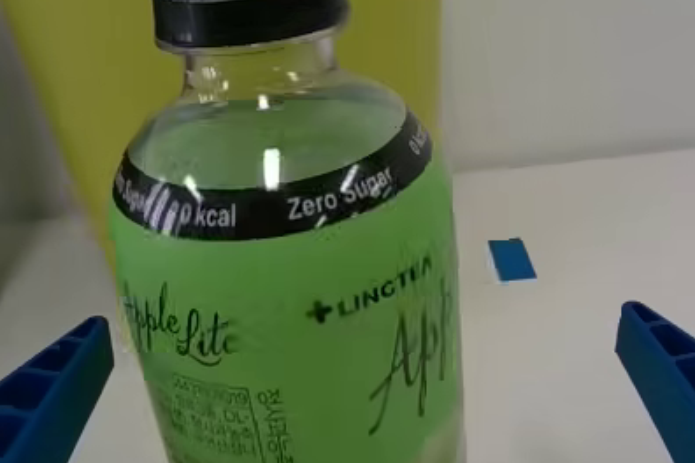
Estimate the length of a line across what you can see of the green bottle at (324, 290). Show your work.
Physical size ≈ 5.6 cm
Endpoints: (124, 306), (455, 280)
Size in pixels = √((455 - 124)² + (306 - 280)²) = 332 px
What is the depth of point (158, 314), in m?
0.106
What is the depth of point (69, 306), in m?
0.360
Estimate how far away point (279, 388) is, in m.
0.105
